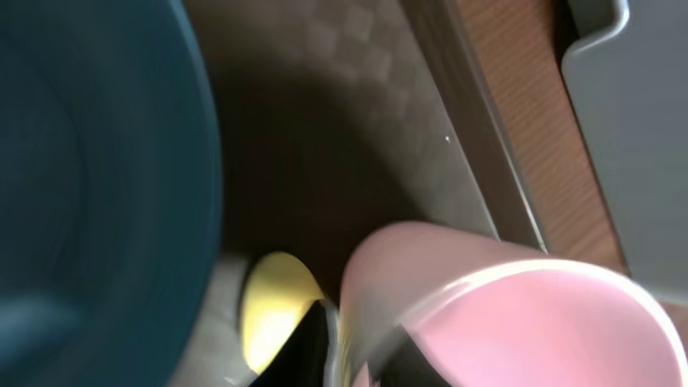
Camera-to-point (271,69) range? No need to be exact.
13 cm.

Of point (557,362) and point (341,141), is the latter farther from the camera? (yes/no)
Yes.

From this vantage point, how far off is point (541,243)? No need to be exact.
17 cm.

